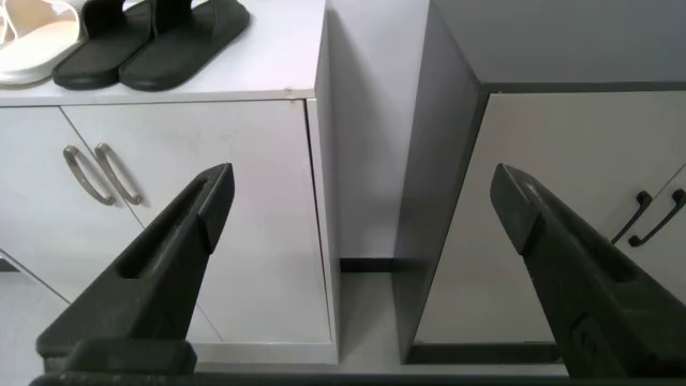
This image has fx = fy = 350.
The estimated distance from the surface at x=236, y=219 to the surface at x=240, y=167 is 10.1 centimeters.
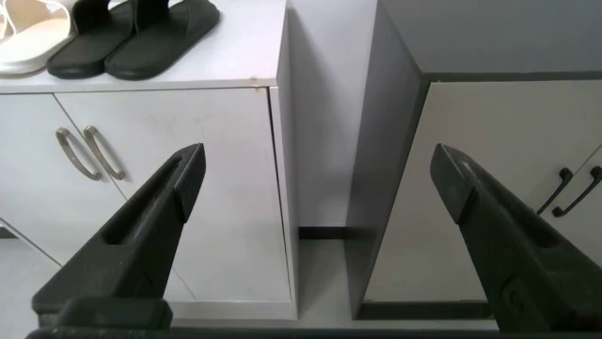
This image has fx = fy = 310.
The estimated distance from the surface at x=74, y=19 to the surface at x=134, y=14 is 7.9 centimeters.
